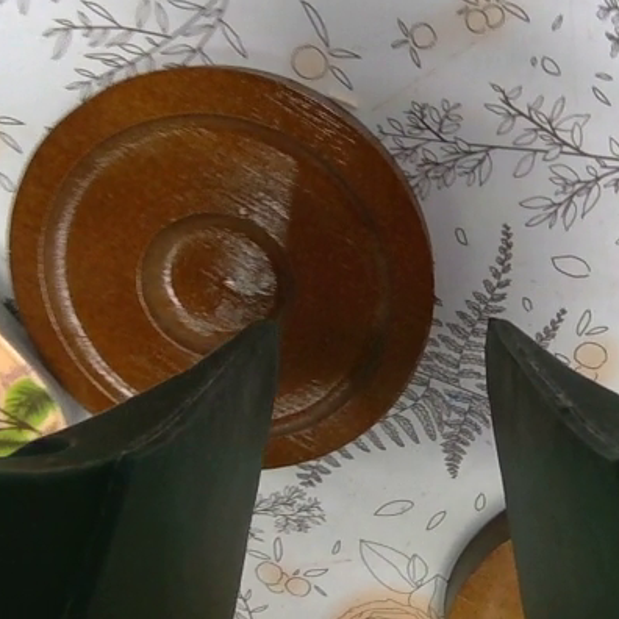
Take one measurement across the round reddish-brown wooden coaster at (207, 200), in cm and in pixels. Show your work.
True span ≈ 10.7 cm
Edge pixels: (20, 191), (429, 322)
Apparent span = √((429 − 20)² + (322 − 191)²) = 429 px
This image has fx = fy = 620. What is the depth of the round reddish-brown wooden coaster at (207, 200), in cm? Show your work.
Depth = focal length × true span / apparent span = 620 × 10.7 / 429 = 15.5 cm
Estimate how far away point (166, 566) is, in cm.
7.4
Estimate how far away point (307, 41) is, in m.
0.145
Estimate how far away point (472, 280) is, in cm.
16.2
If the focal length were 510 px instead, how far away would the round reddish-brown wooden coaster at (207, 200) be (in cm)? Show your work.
Depth = focal length × true span / apparent span = 510 × 10.7 / 429 = 12.7 cm
